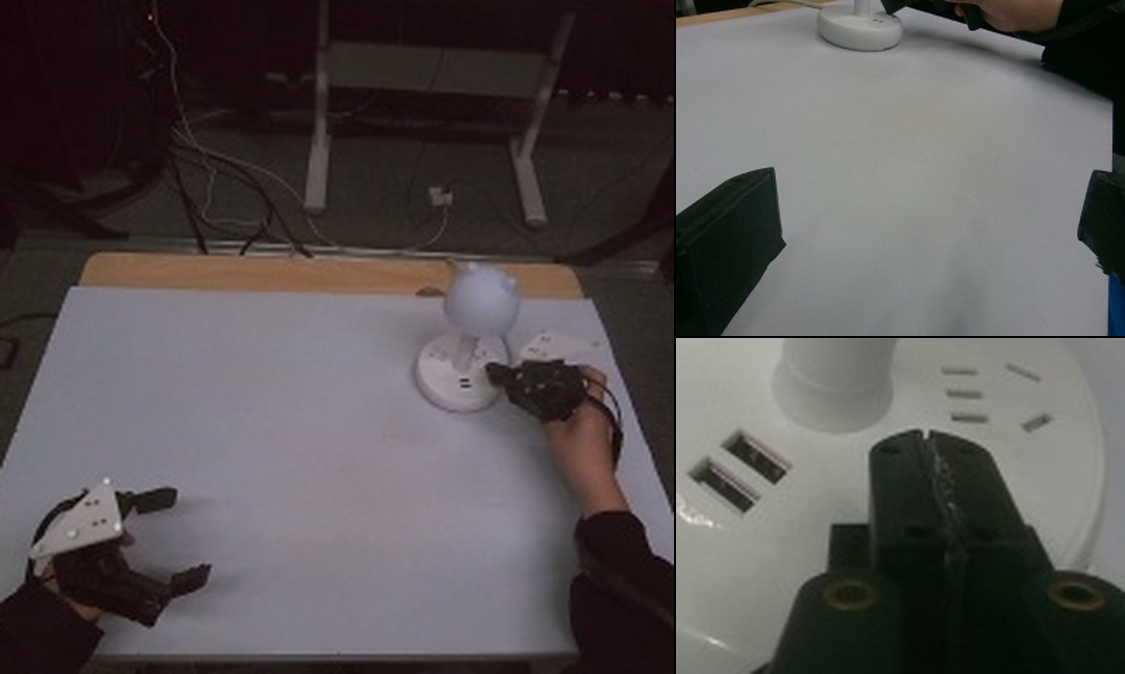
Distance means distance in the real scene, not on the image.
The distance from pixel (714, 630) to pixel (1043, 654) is 5.8cm.
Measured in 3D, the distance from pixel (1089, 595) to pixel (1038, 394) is 7.9cm.
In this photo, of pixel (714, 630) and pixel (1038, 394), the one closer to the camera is pixel (714, 630).
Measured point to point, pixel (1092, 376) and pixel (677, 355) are 12.1cm apart.
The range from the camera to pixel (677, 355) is 13.2cm.
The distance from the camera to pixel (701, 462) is 12.0cm.
